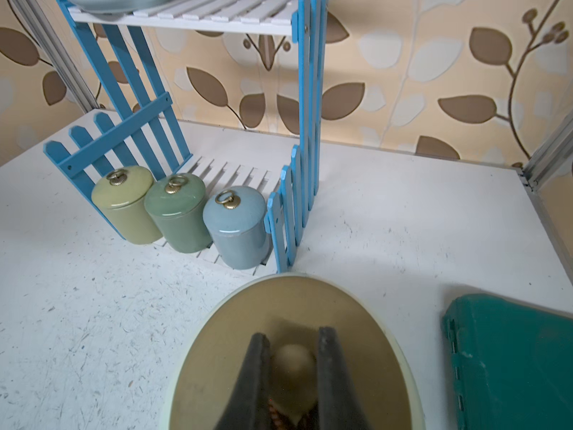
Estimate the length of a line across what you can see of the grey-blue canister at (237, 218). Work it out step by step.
True size ≈ 10.9 cm
Opposite edges: (224, 189), (258, 263)
Size in pixels = √((258 - 224)² + (263 - 189)²) = 81 px
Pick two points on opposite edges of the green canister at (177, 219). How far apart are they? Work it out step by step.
True size ≈ 10.8 cm
Opposite edges: (172, 175), (181, 252)
Size in pixels = √((181 - 172)² + (252 - 175)²) = 78 px
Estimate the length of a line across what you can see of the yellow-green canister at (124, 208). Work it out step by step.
True size ≈ 10.6 cm
Opposite edges: (119, 168), (130, 242)
Size in pixels = √((130 - 119)² + (242 - 168)²) = 75 px
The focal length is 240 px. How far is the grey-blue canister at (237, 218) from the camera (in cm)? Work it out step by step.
Distance = focal length · true size / size in pixels = 240 · 10.9 / 81 = 32.3 cm
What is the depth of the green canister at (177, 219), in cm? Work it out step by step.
Distance = focal length · true size / size in pixels = 240 · 10.8 / 78 = 33.2 cm
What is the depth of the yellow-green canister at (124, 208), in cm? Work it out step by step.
Distance = focal length · true size / size in pixels = 240 · 10.6 / 75 = 33.9 cm
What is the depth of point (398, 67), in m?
0.47
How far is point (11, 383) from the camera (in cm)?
28.6
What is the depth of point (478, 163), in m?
0.54
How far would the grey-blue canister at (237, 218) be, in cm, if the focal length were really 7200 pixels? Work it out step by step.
Distance = focal length · true size / size in pixels = 7200 · 10.9 / 81 = 968.9 cm
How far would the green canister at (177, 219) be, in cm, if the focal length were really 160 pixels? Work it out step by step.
Distance = focal length · true size / size in pixels = 160 · 10.8 / 78 = 22.2 cm
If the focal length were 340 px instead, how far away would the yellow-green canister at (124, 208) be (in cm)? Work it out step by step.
Distance = focal length · true size / size in pixels = 340 · 10.6 / 75 = 48.1 cm
